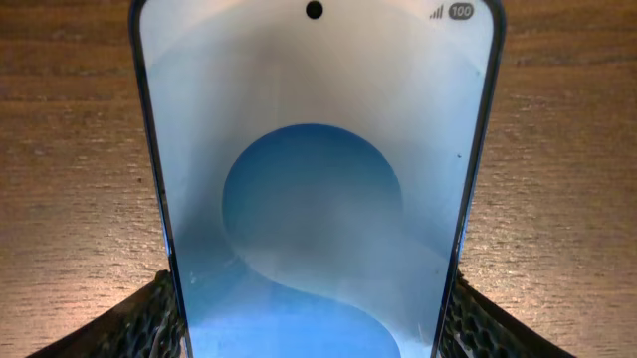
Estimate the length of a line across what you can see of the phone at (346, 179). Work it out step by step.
Actual span ≈ 7.4 cm
Endpoints: (155, 179), (474, 179)
Span in the image = 474 − 155 = 319 px
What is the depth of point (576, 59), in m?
0.076
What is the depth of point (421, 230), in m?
0.078
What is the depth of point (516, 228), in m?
0.092
